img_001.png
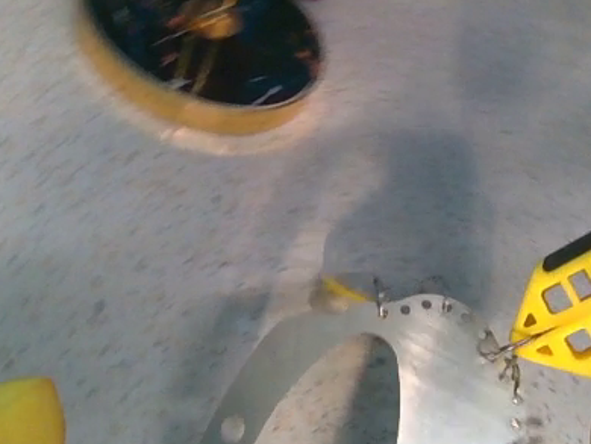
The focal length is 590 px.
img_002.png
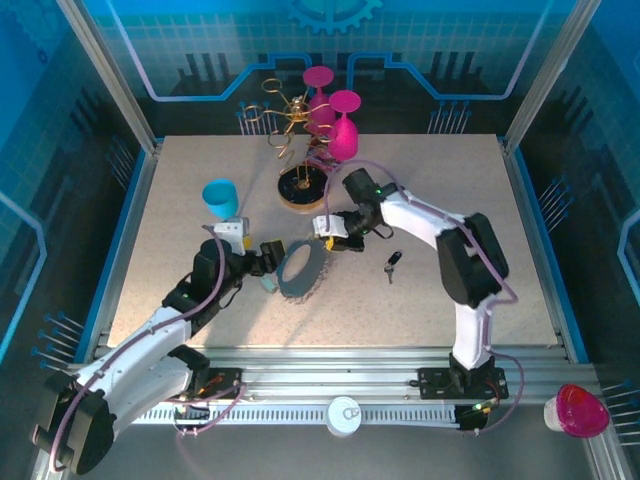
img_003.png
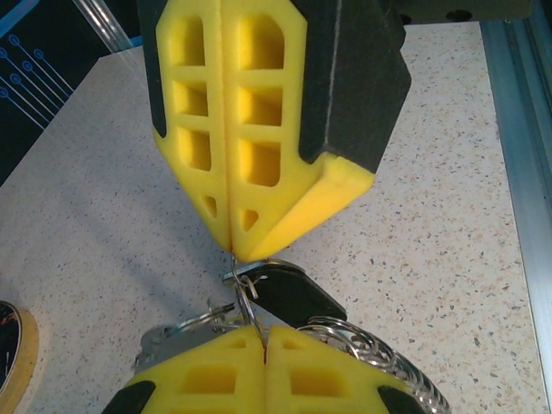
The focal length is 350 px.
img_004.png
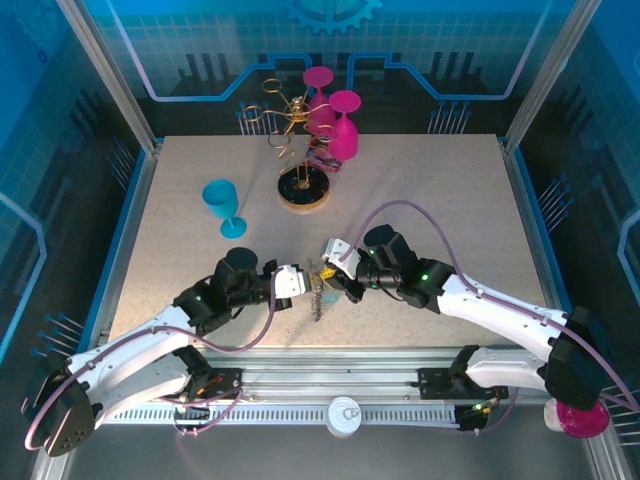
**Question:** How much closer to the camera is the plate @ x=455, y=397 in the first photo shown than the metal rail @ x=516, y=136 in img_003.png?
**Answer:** 2.1 inches

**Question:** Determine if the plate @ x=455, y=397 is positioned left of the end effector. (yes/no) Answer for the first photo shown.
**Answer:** no

